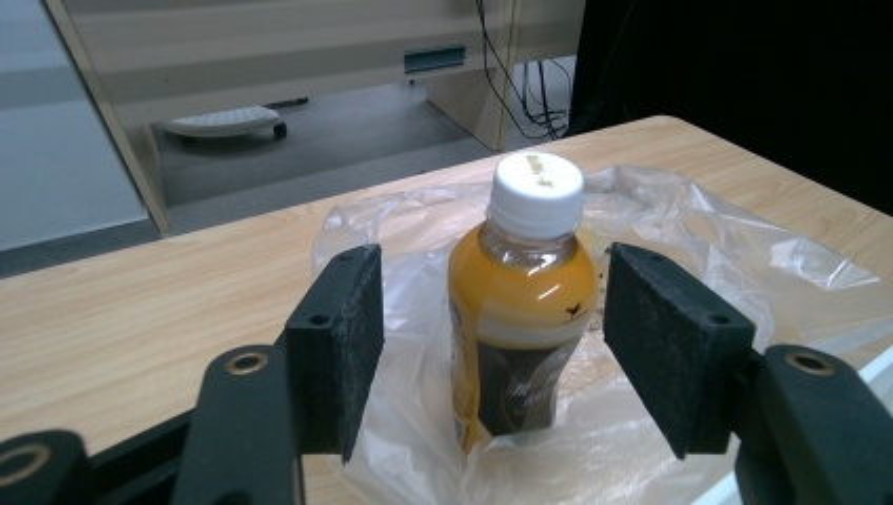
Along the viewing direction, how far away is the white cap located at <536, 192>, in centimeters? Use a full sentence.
Along the camera's viewing axis, the white cap located at <536, 192> is 14.1 centimeters out.
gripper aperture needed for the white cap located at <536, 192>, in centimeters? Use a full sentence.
The width across the white cap located at <536, 192> works out to 2.9 centimeters.
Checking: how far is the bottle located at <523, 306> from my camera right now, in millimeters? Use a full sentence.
The distance between the lens and the bottle located at <523, 306> is 155 millimeters.
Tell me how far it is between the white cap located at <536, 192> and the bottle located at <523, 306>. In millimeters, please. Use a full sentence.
The 3D distance between the white cap located at <536, 192> and the bottle located at <523, 306> comes to 39 millimeters.
